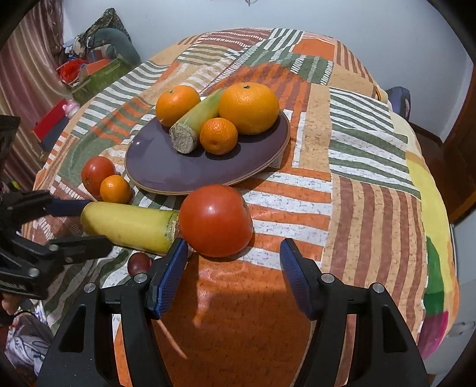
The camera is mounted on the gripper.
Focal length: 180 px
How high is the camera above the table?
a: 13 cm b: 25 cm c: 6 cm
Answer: a: 13 cm
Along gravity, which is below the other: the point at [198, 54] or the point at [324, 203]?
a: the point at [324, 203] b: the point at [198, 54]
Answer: a: the point at [324, 203]
